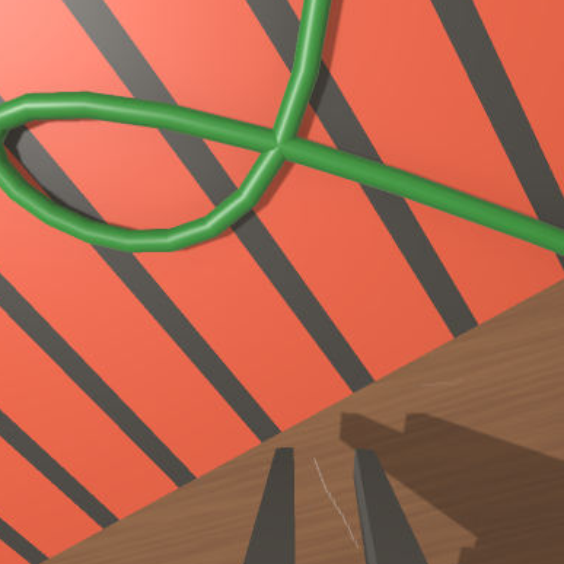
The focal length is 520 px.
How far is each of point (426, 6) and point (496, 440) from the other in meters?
0.13

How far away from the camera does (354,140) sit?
131 mm

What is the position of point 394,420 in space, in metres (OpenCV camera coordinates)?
(0.036, 0.044, 0.165)

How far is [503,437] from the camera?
16.8 cm

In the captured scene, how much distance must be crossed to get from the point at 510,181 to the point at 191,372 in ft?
0.34

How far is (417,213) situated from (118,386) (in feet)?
0.33

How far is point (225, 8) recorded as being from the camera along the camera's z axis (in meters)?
0.12

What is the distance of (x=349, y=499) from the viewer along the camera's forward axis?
0.583 ft

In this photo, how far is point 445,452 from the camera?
6.70 inches

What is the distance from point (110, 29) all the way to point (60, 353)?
0.295 feet

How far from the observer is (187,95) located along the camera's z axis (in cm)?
12.6

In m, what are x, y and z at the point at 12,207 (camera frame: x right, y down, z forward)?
(-0.071, -0.020, 0.136)

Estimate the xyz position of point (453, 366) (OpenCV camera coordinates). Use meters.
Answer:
(0.052, 0.026, 0.157)

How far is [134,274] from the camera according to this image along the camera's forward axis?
14.4 cm

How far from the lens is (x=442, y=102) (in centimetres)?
12.7

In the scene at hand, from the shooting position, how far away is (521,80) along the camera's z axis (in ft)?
0.41
